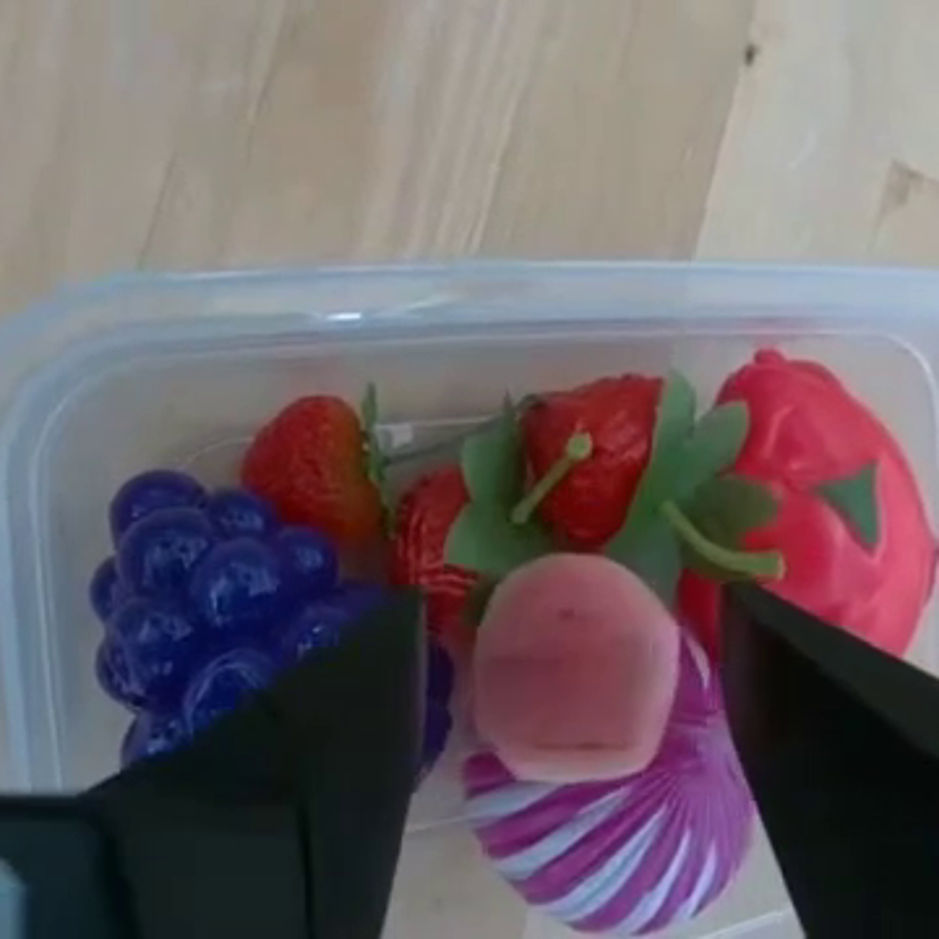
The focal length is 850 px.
**Pulling a string tight with the red round fruit @ (828, 509) as the anchor and the striped magenta fruit @ (603, 822) as the far end, which way does it stretch in the image, right or left?**
left

**From the viewpoint of someone standing in front of the camera but facing away from the lens, on which side, right or left, does the red round fruit @ (828, 509) sit relative to the striped magenta fruit @ (603, 822)?**
right

